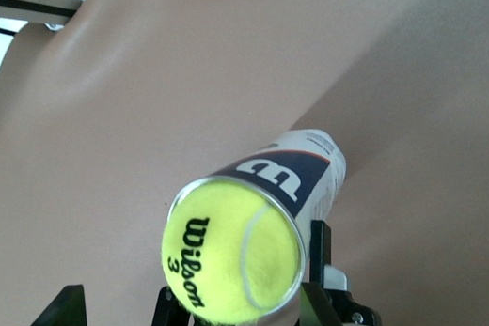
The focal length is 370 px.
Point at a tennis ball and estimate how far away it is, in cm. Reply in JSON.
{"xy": [230, 258], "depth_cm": 15.4}
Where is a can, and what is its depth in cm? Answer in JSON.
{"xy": [297, 172], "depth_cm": 21.4}
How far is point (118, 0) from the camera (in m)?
0.393
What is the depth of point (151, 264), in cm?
45.9
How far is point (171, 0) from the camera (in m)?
0.374
